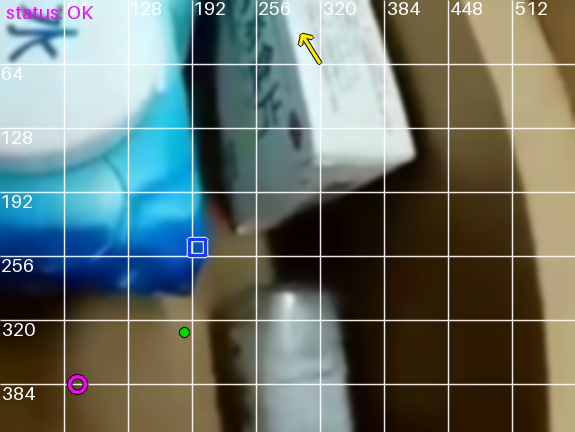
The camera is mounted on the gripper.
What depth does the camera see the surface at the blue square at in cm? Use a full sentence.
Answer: The surface at the blue square has a depth from the camera of 9.4 cm.
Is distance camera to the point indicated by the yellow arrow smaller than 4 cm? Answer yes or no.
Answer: No.
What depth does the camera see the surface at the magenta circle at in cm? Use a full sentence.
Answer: Seen from the camera, the surface at the magenta circle lies at a depth of 11.5 cm.
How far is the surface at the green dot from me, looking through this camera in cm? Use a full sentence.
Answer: The surface at the green dot appears at a camera distance of 13.3 cm.
